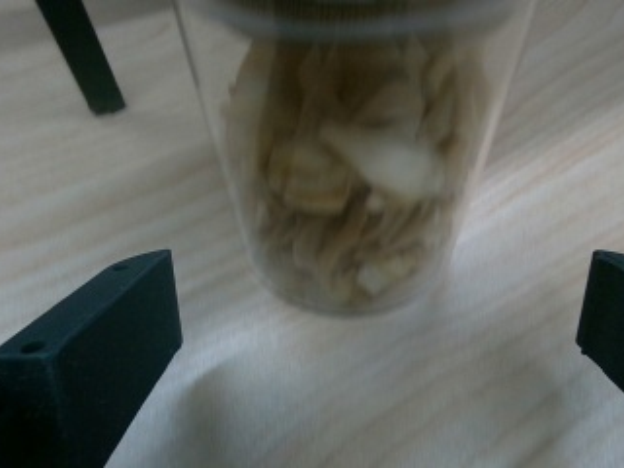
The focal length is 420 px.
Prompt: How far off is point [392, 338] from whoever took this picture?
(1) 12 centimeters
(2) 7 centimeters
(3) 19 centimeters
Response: (1)

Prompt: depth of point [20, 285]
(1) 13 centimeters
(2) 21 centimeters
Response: (1)

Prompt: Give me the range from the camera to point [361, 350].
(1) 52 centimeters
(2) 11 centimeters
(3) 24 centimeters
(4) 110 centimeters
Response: (2)

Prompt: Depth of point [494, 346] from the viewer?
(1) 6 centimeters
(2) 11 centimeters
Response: (2)

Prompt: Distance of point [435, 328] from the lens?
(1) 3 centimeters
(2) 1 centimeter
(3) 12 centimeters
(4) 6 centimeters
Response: (3)

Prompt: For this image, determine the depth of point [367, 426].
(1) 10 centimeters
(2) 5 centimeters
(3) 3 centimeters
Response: (1)

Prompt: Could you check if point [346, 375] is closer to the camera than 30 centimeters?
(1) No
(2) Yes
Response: (2)

